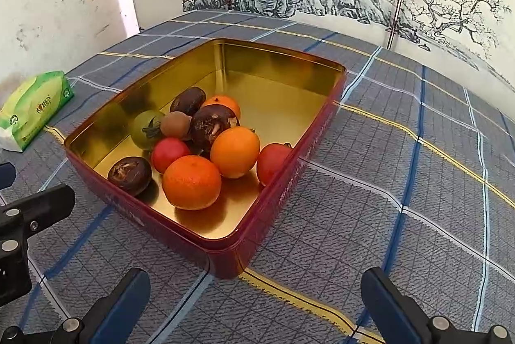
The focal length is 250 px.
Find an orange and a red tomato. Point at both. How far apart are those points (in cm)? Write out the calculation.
Orange: pixel (192, 182), depth ≈ 16.1 cm
Red tomato: pixel (167, 150), depth ≈ 18.6 cm
Difference in the image plane ≈ 3.8 cm
Depth difference = 18.6 − 16.1 = 2.5 cm
Straight-line distance = √(difference in the image plane² + depth difference²) = √(3.8² + 2.5²) = 4.5 cm
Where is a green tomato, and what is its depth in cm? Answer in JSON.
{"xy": [144, 129], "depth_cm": 19.6}
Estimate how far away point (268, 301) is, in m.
0.144
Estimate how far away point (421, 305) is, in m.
0.136
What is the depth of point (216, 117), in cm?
19.2
